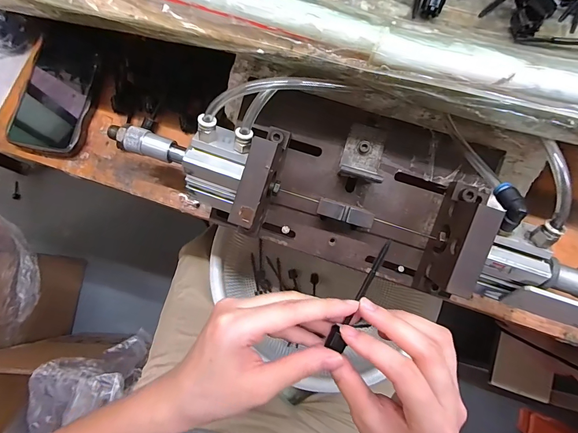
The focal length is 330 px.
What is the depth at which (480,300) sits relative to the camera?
340 mm

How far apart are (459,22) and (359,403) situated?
279 millimetres

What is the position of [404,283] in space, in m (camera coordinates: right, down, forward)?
(0.112, 0.065, 0.323)

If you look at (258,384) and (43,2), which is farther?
(43,2)

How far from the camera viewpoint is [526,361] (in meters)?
0.841

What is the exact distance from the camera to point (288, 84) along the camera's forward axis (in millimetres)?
256

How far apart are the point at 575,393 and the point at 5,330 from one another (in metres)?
1.329

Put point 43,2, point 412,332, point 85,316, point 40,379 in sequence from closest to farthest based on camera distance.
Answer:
point 412,332
point 43,2
point 40,379
point 85,316

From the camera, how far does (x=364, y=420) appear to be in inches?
8.86

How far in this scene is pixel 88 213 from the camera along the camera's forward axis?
1.141 metres

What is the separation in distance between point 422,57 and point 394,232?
15.8 centimetres

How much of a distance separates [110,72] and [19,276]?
0.598 meters

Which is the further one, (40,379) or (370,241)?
(40,379)

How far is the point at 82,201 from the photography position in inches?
44.57

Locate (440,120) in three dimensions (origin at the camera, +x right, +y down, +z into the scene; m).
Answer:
(0.145, -0.092, 0.320)

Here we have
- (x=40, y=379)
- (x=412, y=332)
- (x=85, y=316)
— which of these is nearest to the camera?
(x=412, y=332)

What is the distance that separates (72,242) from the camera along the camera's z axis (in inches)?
44.36

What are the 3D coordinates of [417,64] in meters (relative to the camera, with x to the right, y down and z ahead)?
(0.086, -0.102, 0.224)

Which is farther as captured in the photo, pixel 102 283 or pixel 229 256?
pixel 102 283

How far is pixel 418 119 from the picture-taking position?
32.5 cm

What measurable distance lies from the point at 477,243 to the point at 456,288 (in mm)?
38

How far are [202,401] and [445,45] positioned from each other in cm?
28.3

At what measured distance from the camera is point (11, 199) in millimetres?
1084
